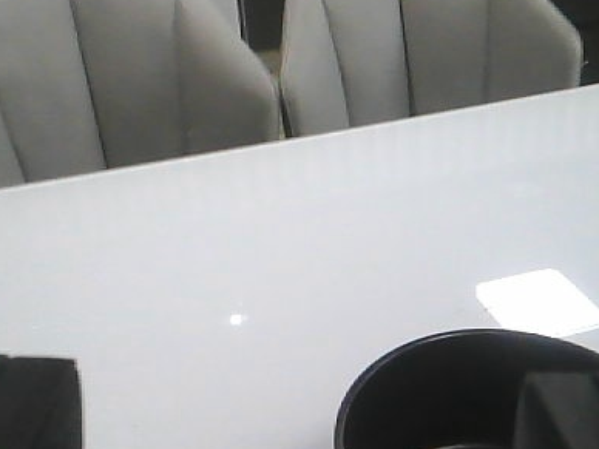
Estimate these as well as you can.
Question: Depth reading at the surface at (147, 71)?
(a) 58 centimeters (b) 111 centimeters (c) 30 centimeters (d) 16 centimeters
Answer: b

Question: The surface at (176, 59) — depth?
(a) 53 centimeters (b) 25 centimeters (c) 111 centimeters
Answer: c

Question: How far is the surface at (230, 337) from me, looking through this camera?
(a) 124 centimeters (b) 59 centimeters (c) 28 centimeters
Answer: b

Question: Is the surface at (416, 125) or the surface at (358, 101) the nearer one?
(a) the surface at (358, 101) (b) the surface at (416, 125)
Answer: b

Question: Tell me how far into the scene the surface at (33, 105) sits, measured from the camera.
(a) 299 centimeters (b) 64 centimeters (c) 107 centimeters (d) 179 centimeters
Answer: c

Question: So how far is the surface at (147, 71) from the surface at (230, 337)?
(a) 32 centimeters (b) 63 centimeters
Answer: b

